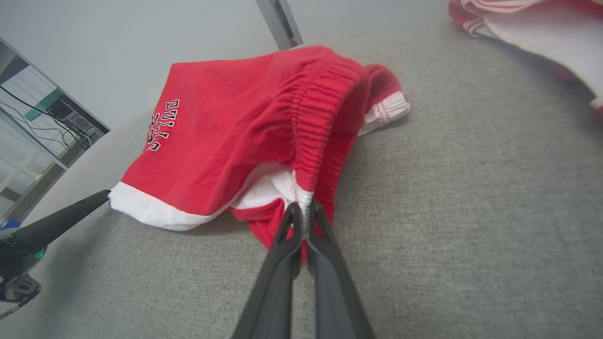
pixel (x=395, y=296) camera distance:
10 centimeters.
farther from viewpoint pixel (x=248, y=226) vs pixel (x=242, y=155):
Pixel (x=248, y=226).
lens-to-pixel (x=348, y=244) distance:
12 centimeters.
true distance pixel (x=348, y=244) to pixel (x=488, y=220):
6 centimeters.
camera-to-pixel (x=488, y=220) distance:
10 centimeters.
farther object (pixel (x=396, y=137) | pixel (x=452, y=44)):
Pixel (x=452, y=44).
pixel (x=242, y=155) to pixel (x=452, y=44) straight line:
19 centimeters.
